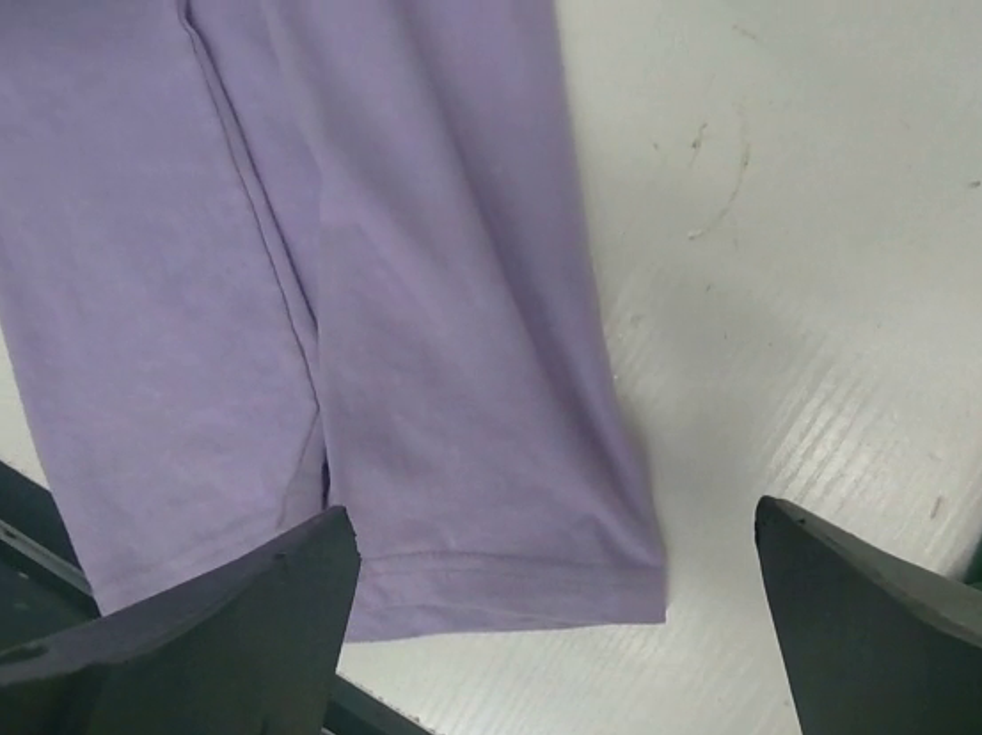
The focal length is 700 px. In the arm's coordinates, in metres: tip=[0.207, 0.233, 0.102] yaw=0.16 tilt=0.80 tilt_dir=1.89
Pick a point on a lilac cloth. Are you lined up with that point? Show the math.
Lilac cloth: at (290, 249)
Spot straight below the gripper: (602, 462)
Gap right in the image: about -0.110 m
Gap up in the image: about 0.074 m
Image right, in the arm's axes = (cos(yaw), sin(yaw)) = (cos(0.16), sin(0.16)) = (0.987, 0.159)
Image up, in the arm's axes = (-sin(yaw), cos(yaw)) = (-0.159, 0.987)
Move = gap right * image right + gap up * image up = -0.110 * (0.987, 0.159) + 0.074 * (-0.159, 0.987) = (-0.120, 0.056) m
Goal = tip + move = (0.207, 0.233) + (-0.120, 0.056) = (0.087, 0.289) m
Distance to move = sqrt((-0.120)^2 + 0.056^2) = 0.132 m
Lined up (within 0.02 m)? 0.132 >= 0.02, so no
